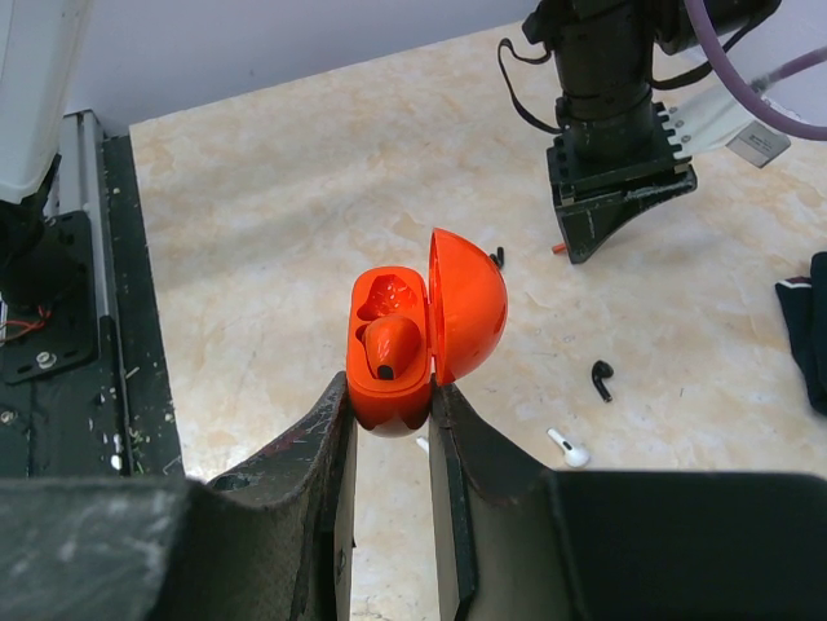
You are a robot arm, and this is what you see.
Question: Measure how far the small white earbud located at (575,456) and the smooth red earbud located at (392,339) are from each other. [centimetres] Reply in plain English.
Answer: The distance is about 27.5 centimeters.

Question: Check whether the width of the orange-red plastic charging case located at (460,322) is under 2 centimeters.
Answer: no

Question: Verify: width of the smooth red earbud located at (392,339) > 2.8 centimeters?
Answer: no

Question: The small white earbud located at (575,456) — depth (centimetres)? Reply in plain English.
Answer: 34.7 centimeters.

